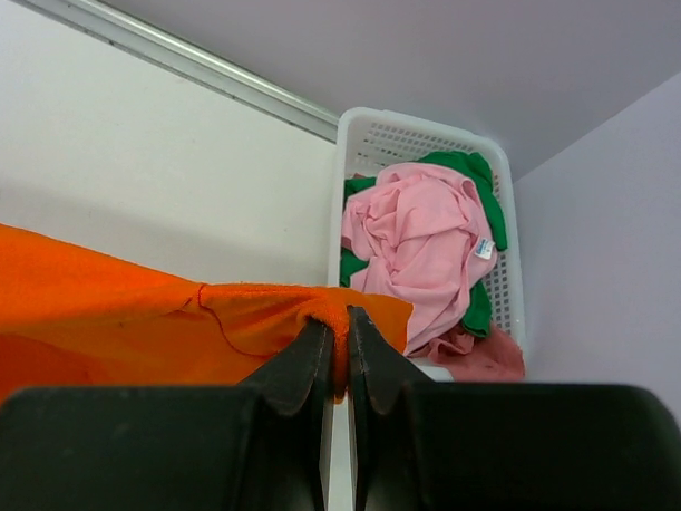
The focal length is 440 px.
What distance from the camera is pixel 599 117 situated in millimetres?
559

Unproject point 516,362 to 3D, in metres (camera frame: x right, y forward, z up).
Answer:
(0.212, 0.528, -0.128)

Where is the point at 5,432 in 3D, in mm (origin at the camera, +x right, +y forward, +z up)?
(-25, 32, -13)

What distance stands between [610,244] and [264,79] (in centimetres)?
52.3

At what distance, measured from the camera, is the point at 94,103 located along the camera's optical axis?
58.4 centimetres

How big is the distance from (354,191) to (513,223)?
8.83 inches

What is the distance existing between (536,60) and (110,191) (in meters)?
0.547

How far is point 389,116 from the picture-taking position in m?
0.600

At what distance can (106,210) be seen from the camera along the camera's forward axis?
548 mm

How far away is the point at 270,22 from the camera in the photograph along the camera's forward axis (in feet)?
1.866

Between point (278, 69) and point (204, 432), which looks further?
point (278, 69)

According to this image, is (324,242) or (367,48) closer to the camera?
(367,48)

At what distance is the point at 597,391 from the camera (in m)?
0.033

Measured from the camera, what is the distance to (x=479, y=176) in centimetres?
61.6

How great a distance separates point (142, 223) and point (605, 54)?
582 millimetres

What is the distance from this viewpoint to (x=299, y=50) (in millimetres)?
599

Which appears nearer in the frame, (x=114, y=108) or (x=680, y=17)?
(x=680, y=17)
